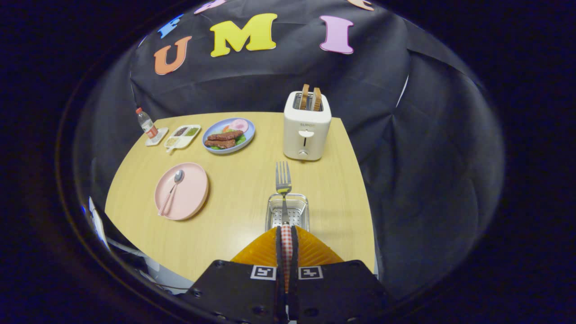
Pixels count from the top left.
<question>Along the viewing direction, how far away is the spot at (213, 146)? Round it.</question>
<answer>Depth: 46 cm.</answer>
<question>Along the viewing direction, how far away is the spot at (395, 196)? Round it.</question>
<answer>Depth: 70 cm.</answer>
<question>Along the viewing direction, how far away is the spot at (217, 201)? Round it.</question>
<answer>Depth: 34 cm.</answer>
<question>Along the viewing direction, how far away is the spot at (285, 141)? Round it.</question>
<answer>Depth: 42 cm.</answer>
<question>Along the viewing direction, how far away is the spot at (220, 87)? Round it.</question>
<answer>Depth: 62 cm.</answer>
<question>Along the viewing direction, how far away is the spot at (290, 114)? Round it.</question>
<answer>Depth: 34 cm.</answer>
